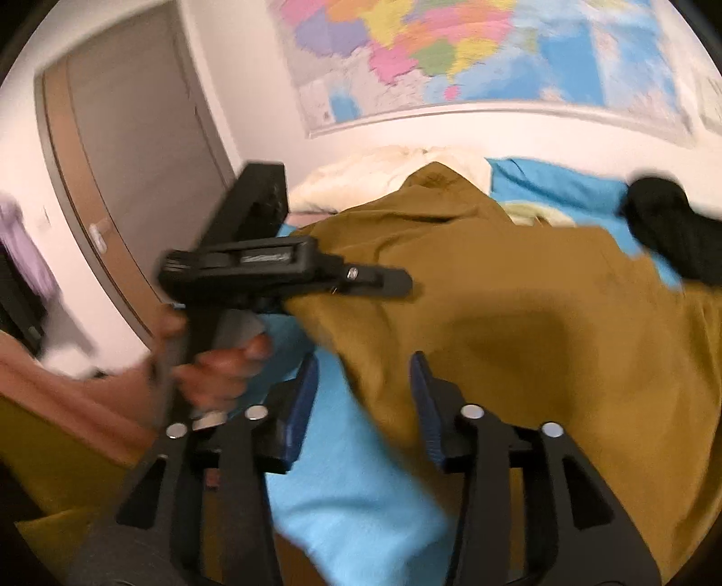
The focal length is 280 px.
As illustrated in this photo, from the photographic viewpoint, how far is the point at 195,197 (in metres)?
1.171

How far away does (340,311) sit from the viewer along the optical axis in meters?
0.153

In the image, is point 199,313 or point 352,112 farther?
point 352,112

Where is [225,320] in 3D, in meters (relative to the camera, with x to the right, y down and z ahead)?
(-0.088, 0.020, 0.165)

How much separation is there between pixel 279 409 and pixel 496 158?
0.509m

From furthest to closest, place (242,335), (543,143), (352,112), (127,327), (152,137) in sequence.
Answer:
1. (127,327)
2. (152,137)
3. (352,112)
4. (543,143)
5. (242,335)

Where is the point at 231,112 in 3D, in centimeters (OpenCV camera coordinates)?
(-64.6, -87.8, 107.0)

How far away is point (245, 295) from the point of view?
0.504 ft

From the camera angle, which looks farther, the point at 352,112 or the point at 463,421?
the point at 352,112

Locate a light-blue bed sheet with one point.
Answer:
[361, 505]

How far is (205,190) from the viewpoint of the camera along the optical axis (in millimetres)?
1196

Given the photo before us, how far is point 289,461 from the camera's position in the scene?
66mm

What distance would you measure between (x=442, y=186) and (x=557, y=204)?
22.3 centimetres

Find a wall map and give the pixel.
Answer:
[474,59]

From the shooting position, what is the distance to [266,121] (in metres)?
0.909

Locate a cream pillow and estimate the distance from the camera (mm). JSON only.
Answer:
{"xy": [375, 176], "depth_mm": 410}

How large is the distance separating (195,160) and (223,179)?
0.631ft

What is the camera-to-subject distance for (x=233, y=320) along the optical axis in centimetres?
16.8

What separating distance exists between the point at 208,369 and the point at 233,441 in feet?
0.397

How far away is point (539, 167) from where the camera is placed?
0.363m
